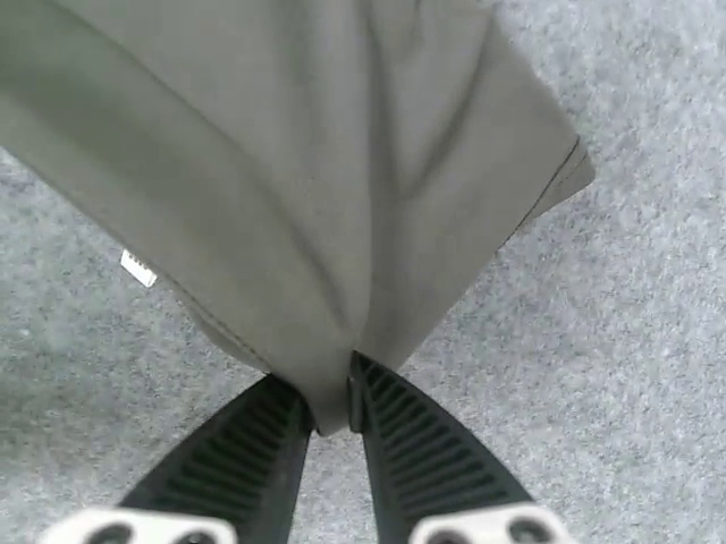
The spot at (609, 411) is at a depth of 275 millimeters.
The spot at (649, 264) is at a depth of 249 millimeters.
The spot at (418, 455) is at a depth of 93 millimeters.
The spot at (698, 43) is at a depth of 215 millimeters.
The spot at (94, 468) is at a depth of 215 millimeters.
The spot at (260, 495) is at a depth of 85 millimeters.
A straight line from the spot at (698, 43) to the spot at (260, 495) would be 243 millimeters long.
